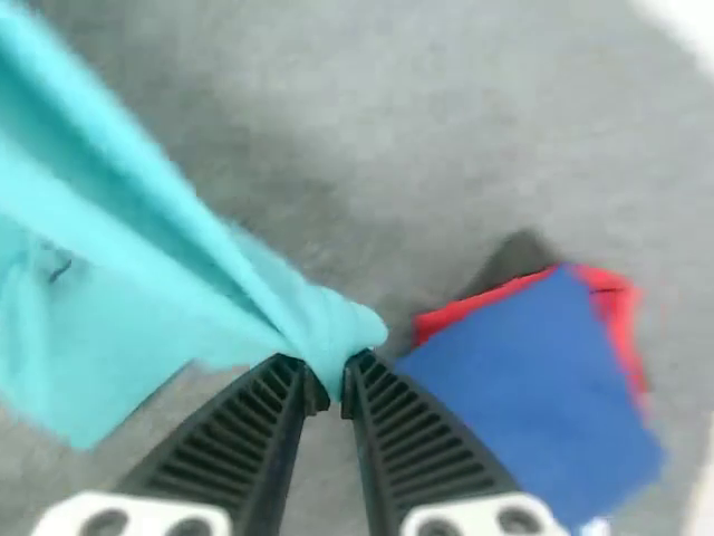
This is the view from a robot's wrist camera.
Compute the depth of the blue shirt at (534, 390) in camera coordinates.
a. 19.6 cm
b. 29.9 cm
b
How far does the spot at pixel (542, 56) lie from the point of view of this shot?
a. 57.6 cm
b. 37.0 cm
b
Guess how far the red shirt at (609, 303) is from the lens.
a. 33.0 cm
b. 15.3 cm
a
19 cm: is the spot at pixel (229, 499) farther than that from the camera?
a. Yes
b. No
b
